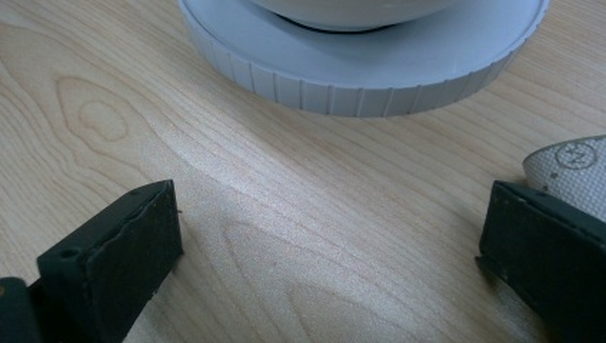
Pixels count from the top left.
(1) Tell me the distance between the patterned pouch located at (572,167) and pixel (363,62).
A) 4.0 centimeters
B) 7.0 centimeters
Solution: B) 7.0 centimeters
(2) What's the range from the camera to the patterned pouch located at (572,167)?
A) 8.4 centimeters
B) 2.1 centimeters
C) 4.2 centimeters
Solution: A) 8.4 centimeters
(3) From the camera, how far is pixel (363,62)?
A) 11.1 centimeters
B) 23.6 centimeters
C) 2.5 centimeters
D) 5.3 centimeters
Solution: A) 11.1 centimeters
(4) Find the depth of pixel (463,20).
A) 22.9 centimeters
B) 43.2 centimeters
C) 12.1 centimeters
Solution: C) 12.1 centimeters
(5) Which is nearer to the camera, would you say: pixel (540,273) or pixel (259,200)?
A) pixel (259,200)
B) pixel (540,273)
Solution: B) pixel (540,273)
